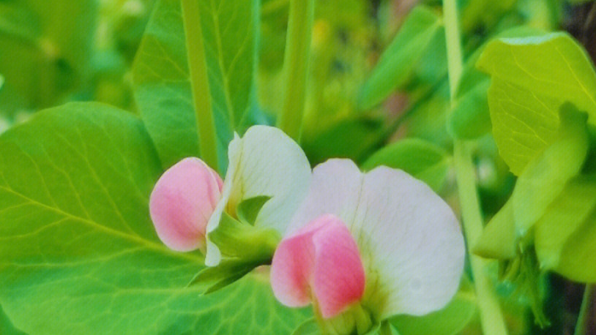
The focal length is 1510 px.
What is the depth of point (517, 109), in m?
0.224
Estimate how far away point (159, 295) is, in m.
0.257
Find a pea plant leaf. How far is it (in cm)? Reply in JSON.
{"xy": [220, 44], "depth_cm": 28.0}
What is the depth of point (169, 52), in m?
0.277
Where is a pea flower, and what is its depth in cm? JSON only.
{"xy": [367, 250], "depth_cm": 21.5}
